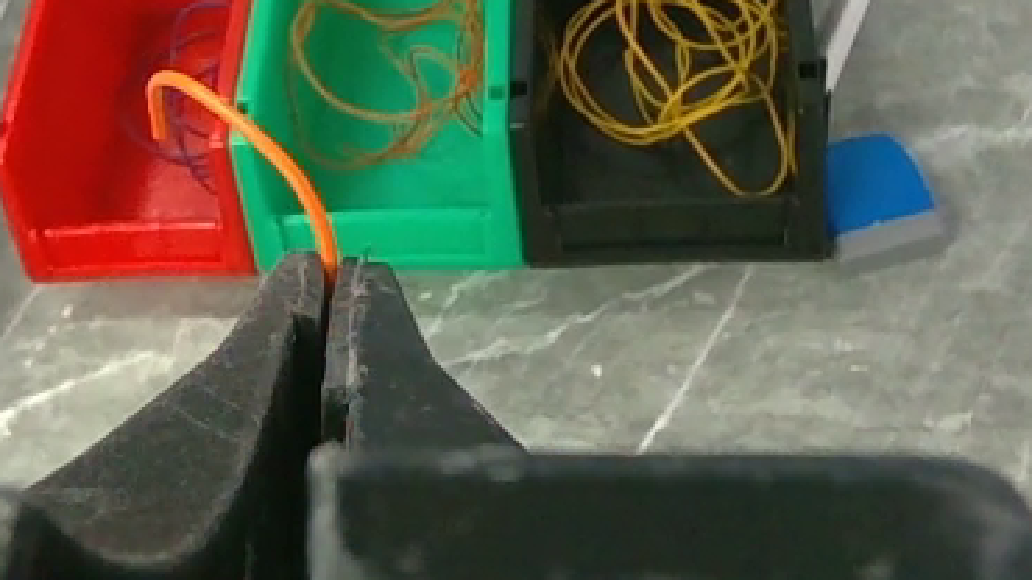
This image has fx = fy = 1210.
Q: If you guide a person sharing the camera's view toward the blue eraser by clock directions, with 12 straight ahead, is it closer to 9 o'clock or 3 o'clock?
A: 3 o'clock
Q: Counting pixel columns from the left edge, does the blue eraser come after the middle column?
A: yes
